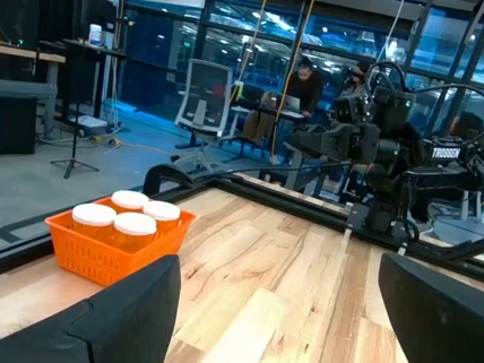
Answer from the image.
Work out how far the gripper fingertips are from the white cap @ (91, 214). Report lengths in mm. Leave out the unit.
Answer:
341
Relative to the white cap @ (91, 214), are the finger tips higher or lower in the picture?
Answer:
lower
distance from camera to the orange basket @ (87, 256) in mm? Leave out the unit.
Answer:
385
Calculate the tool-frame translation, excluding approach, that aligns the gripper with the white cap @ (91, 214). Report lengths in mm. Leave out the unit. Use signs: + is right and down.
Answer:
(-184, 86)
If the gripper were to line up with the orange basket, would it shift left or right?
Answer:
left
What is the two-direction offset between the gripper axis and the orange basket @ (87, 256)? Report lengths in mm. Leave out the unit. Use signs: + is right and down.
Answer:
(-183, 124)
